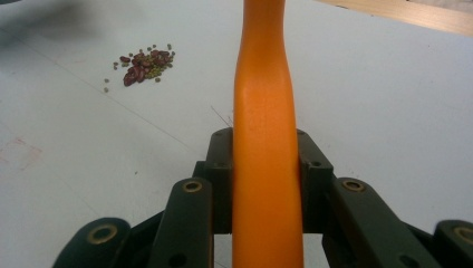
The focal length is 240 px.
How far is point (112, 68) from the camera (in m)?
0.31
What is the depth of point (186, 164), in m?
0.22
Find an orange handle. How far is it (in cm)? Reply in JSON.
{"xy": [267, 227], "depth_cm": 7.3}
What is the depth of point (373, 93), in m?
0.25
